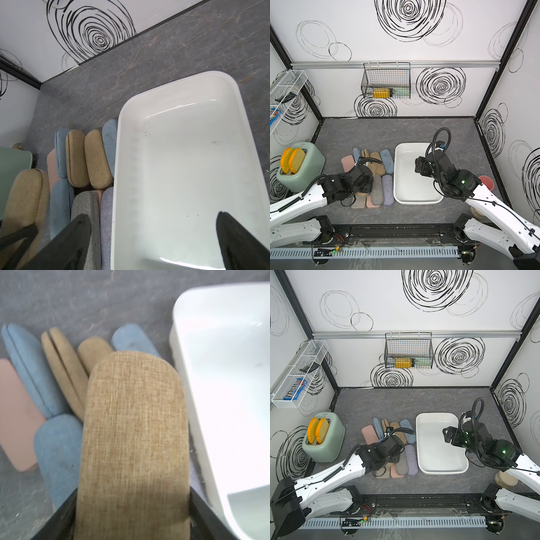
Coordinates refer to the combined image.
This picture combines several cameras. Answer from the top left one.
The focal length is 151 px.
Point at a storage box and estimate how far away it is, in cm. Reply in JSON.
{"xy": [243, 112], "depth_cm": 23.7}
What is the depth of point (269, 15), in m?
0.34
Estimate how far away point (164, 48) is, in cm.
45.5
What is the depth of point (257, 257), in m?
0.06
